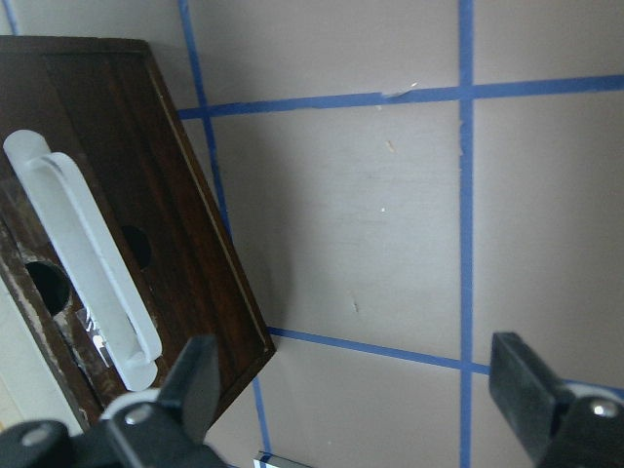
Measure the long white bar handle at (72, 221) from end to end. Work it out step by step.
Real size ≈ 19.9 cm
Edges: (26, 130), (153, 378)
Size in pixels = sqrt((153 - 26)^2 + (378 - 130)^2) = 279 px
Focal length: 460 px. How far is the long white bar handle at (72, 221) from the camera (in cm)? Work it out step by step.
Depth = focal length * real size / size in pixels = 460 * 19.9 / 279 = 32.8 cm
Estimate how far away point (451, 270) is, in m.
0.378
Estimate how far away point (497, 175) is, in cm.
33.5
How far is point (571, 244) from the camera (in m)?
0.331
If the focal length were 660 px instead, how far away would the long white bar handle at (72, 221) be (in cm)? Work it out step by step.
Depth = focal length * real size / size in pixels = 660 * 19.9 / 279 = 47.1 cm
